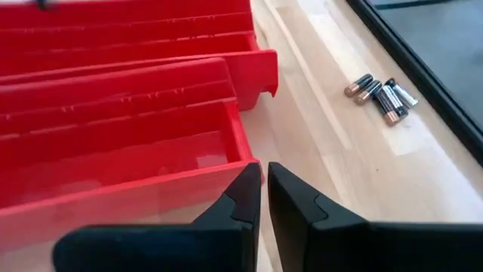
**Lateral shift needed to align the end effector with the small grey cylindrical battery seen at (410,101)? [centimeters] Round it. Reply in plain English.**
Something like 22 cm to the right.

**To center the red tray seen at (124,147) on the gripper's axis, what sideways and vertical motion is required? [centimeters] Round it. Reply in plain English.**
The in-plane displacement from the gripper axis to the red tray seen at (124,147) amounts to 14 cm to the left and 5 cm down.

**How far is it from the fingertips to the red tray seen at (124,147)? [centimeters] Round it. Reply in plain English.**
The red tray seen at (124,147) is 21 cm away.

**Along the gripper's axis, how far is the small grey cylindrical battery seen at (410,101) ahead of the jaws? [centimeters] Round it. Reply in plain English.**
I'd say 23 cm.

